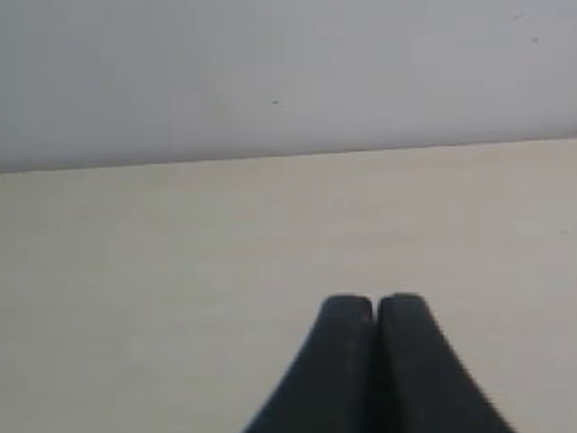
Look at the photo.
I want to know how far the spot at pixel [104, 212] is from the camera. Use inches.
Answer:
Approximately 26.3 inches
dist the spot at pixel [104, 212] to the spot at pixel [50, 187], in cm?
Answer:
Approximately 7.2 centimeters
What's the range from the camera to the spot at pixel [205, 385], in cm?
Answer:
Approximately 48.0 centimeters
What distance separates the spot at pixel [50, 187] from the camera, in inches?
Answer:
Approximately 28.1 inches
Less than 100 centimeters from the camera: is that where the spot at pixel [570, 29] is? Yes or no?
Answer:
Yes
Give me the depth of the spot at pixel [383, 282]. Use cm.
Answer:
Approximately 54.0 centimeters
